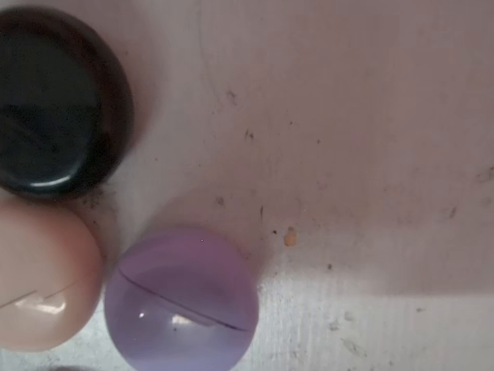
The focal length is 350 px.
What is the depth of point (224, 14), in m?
0.10
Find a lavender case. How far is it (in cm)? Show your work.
Location: (181, 304)
Endpoints: (104, 311), (258, 301)
Span in pixels = sqrt((258 - 104)^2 + (311 - 301)^2) = 154 px
True span ≈ 4.7 cm
Depth = focal length * true span / span in pixels = 350 * 4.7 / 154 = 10.7 cm
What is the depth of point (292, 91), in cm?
10.5
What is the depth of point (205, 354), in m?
0.10
